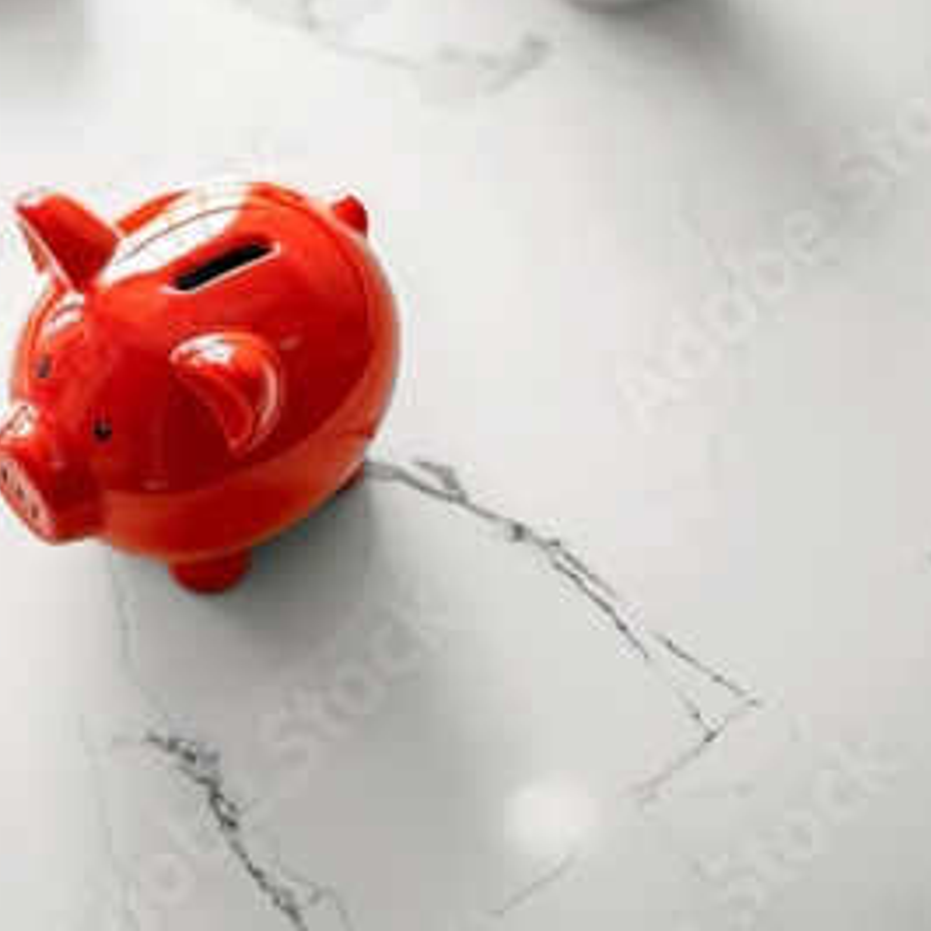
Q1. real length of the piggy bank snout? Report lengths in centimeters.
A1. About 4.5 cm, I think.

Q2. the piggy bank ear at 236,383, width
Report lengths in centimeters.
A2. 3.6 cm or so.

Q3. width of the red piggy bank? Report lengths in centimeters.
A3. 13.5 cm

